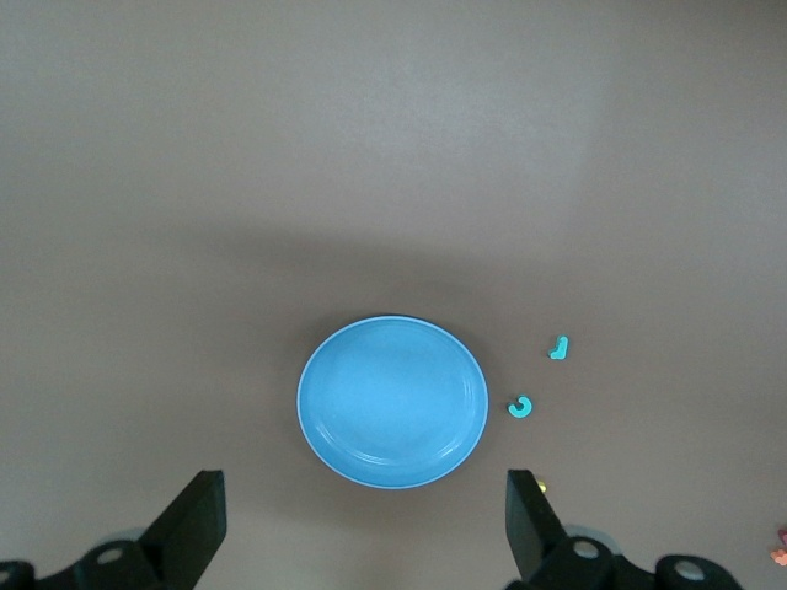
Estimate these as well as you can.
(1) How far is the blue plate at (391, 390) from the end effector fingertips? (in inches) Leave out the unit.
Solution: 13.7
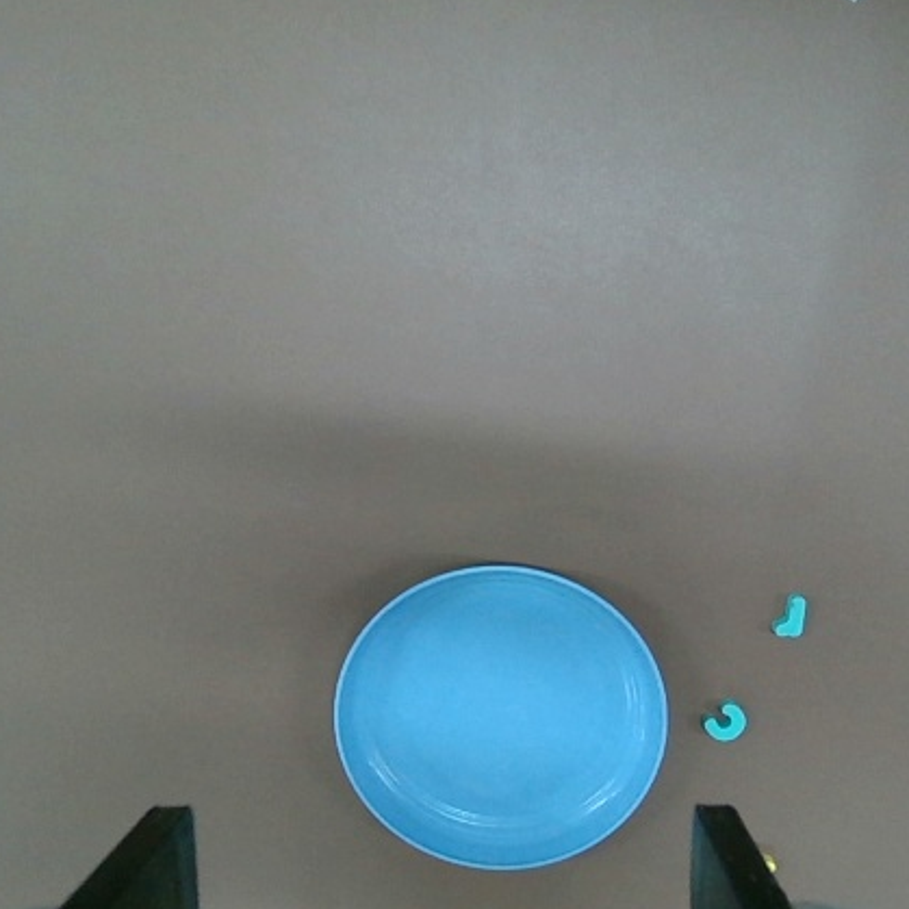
(2) How far is the blue plate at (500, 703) from the end effector fingertips? (in inches) Leave out the unit.
Solution: 14.1
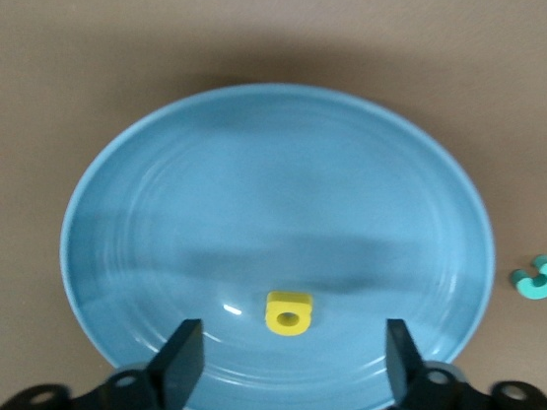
(3) How far is the blue plate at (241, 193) from the end effector fingertips? (in inches) Leave out the unit.
Solution: 2.6
